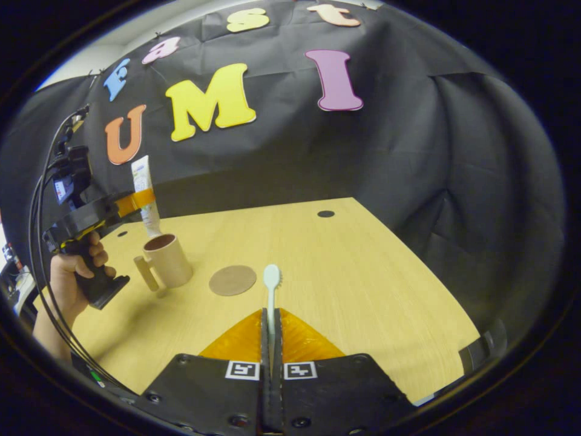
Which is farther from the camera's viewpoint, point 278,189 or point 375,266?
point 278,189

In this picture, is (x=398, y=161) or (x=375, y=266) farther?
(x=398, y=161)

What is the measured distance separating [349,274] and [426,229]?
58.5 centimetres

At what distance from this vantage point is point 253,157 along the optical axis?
26.33 inches

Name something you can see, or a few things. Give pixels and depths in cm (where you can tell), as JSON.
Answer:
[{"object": "handle", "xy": [147, 275], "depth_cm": 27.8}, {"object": "flat round brown coaster", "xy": [233, 280], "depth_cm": 35.1}, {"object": "pale slim toothbrush", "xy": [271, 290]}, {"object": "light wooden desktop", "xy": [369, 284], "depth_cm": 30.7}]

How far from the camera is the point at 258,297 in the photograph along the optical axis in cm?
30.8

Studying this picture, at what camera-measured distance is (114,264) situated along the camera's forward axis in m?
0.41

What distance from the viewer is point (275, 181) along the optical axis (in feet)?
2.34

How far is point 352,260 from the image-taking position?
38.4 cm

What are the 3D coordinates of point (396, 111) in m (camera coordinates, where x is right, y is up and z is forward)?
(0.395, 0.441, 0.525)

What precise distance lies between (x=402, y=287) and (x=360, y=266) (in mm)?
104

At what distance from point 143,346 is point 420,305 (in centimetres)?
46.3

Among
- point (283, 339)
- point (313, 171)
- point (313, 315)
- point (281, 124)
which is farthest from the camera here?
point (313, 171)

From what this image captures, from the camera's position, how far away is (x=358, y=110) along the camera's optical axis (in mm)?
553

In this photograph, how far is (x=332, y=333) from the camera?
0.730 ft

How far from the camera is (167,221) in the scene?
733mm

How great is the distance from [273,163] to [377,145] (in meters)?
0.39

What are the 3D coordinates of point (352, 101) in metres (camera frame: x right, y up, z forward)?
(0.223, 0.454, 0.529)
